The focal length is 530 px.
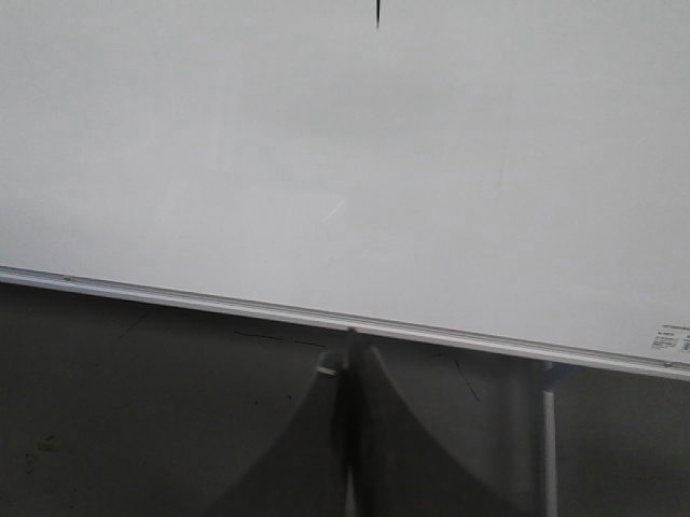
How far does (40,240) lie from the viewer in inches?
18.03

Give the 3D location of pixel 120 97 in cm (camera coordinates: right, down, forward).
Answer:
(-15.7, -10.5, 37.8)

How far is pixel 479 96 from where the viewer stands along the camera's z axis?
346 mm

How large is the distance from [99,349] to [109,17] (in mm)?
952

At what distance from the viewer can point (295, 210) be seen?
410mm

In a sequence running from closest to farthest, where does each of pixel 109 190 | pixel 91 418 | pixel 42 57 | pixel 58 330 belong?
pixel 42 57
pixel 109 190
pixel 91 418
pixel 58 330

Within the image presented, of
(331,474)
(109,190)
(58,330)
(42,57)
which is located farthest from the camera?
(58,330)

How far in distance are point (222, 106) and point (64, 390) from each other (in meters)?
0.97

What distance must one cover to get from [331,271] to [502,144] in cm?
16.7

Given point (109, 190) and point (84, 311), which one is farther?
point (84, 311)

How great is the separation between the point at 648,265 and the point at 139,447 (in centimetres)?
98.4

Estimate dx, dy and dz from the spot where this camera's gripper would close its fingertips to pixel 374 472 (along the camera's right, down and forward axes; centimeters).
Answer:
(0.1, -0.2, -4.6)

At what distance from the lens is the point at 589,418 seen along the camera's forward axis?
102.9 centimetres

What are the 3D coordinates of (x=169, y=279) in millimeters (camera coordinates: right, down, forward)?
(-150, 29, 465)

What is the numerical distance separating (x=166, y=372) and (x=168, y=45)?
0.91 m

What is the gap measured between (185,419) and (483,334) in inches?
32.01

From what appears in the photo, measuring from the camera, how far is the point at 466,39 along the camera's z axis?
12.96 inches

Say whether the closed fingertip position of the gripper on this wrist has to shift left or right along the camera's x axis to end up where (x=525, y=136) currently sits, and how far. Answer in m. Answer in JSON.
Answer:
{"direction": "right", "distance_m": 0.120}

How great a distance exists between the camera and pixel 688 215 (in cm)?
37.2

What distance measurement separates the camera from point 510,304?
433 millimetres

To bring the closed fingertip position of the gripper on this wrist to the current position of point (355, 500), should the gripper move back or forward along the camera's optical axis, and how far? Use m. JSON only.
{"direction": "back", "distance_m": 0.023}

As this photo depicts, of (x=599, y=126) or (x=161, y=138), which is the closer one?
(x=599, y=126)

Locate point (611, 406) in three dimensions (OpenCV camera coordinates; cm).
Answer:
(52.3, 31.1, 103.8)

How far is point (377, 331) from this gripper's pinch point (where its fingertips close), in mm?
349

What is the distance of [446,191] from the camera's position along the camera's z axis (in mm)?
384

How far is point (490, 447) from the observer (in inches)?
41.86
